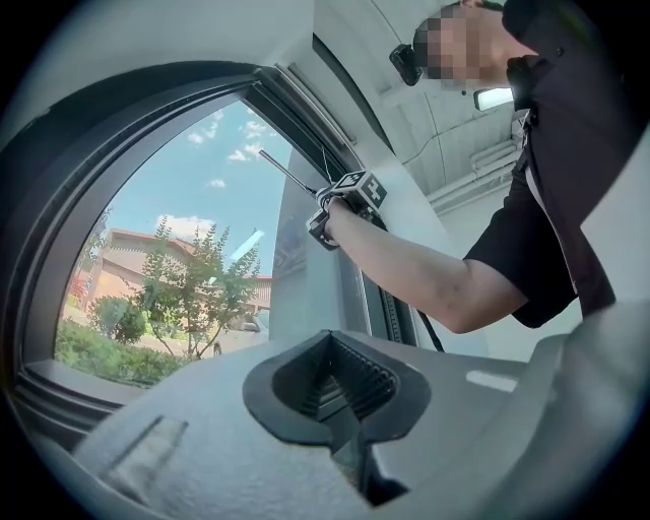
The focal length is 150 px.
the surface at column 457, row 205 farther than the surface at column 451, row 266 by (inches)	59.7
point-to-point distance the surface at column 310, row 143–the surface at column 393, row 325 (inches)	28.7
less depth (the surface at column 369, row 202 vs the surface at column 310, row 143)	surface at column 369, row 202
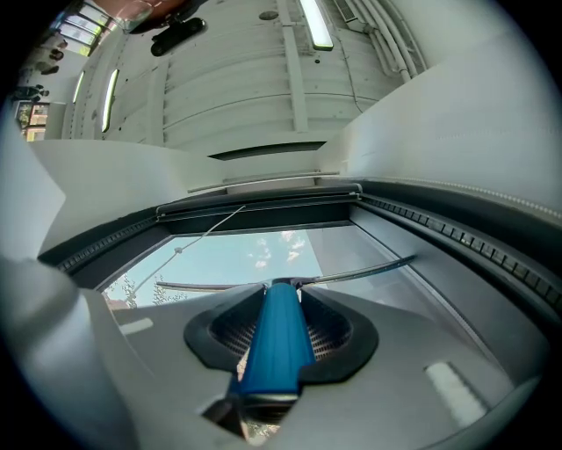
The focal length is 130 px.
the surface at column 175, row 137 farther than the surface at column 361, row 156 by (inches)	30.4
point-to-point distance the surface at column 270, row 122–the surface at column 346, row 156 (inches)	41.5
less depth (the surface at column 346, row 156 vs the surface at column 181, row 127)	surface at column 346, row 156
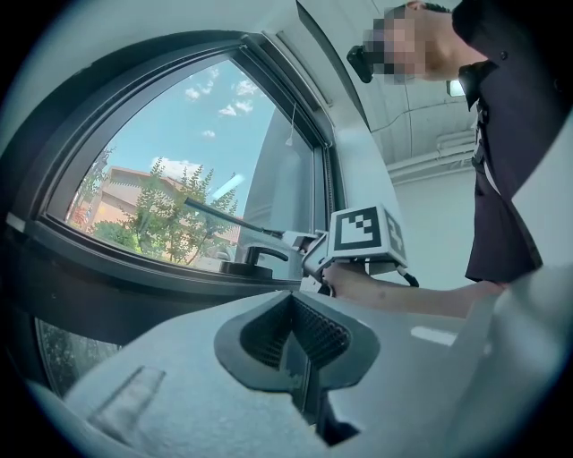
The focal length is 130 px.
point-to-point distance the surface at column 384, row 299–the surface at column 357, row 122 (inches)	40.8
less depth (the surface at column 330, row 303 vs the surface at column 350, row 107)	surface at column 330, row 303
